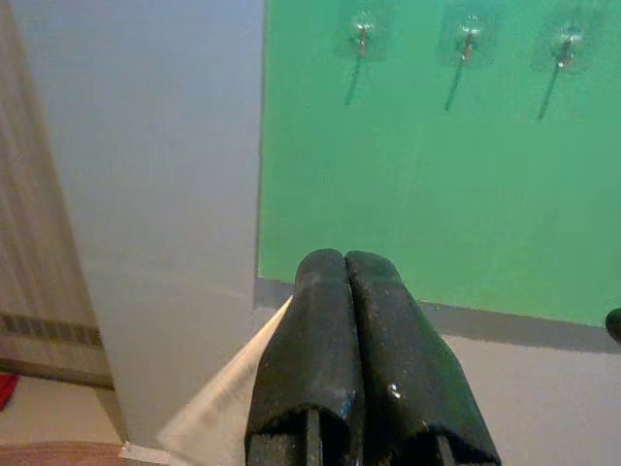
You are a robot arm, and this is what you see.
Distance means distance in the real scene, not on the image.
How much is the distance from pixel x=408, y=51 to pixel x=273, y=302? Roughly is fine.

roughly 359 millimeters

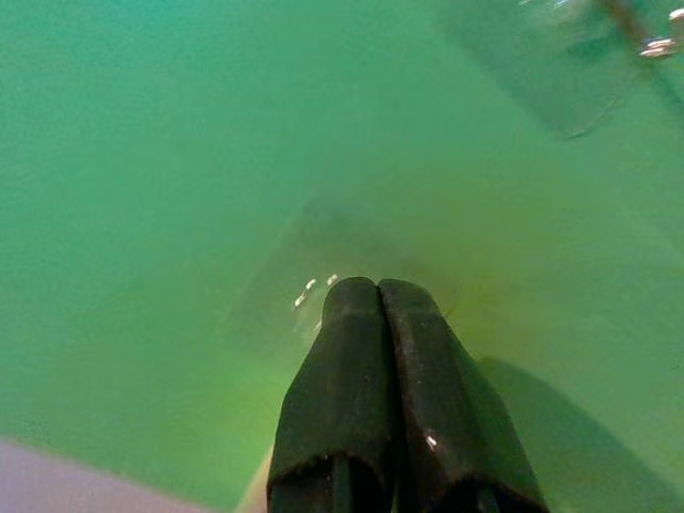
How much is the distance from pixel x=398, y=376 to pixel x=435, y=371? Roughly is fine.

roughly 6 millimeters

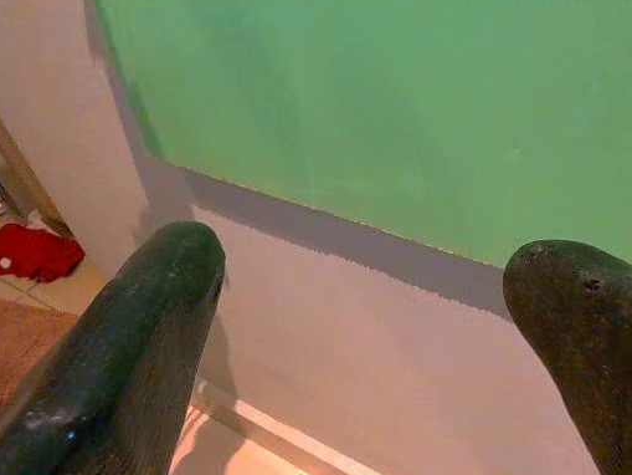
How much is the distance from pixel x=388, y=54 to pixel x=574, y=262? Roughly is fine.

roughly 183 millimeters

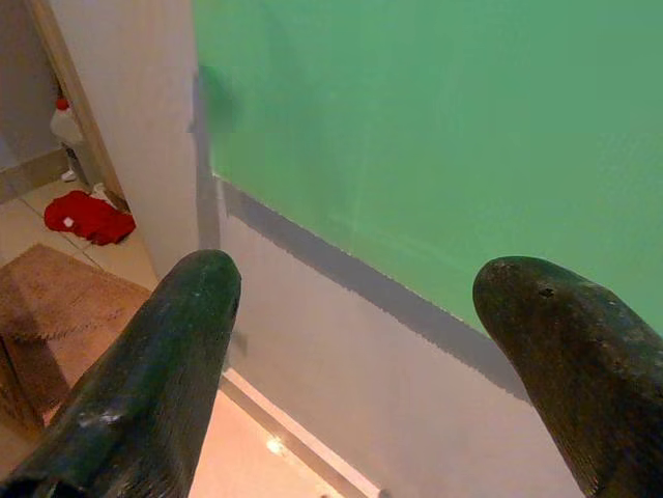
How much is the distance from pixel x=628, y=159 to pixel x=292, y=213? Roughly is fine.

roughly 239 millimeters

